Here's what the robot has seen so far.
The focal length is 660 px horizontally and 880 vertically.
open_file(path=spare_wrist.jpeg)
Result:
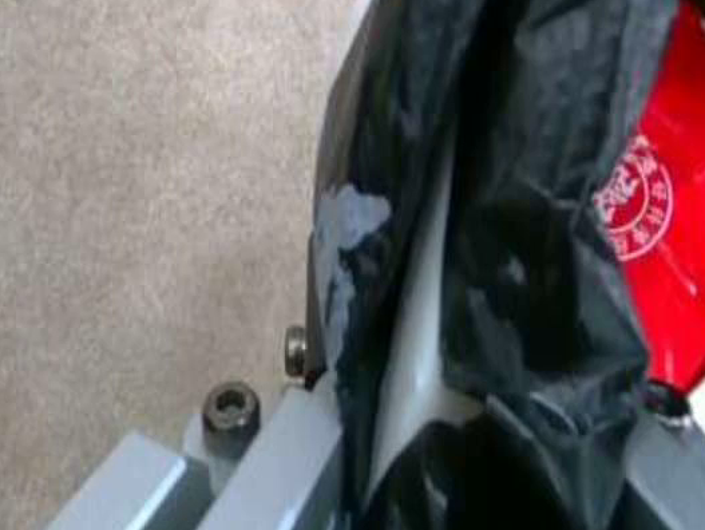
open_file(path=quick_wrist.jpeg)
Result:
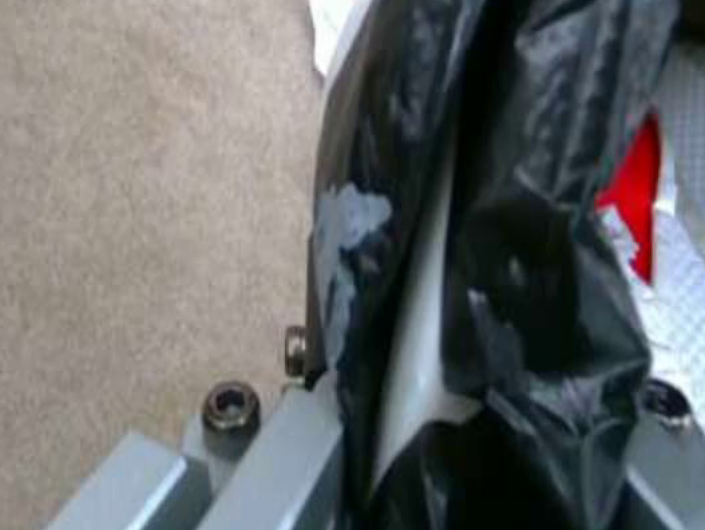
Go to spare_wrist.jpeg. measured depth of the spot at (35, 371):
36.5 cm
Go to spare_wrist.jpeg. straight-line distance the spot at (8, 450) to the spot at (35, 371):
3.4 cm
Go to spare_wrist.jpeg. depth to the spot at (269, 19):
52.7 cm
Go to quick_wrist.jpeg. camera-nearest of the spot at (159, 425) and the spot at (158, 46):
The spot at (159, 425)
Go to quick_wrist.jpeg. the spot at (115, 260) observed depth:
48.0 cm
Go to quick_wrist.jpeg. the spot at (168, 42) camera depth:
57.4 cm
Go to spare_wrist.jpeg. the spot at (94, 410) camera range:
38.0 cm
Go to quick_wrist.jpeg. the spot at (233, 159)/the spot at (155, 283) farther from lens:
The spot at (233, 159)
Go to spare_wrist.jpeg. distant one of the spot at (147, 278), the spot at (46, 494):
The spot at (147, 278)
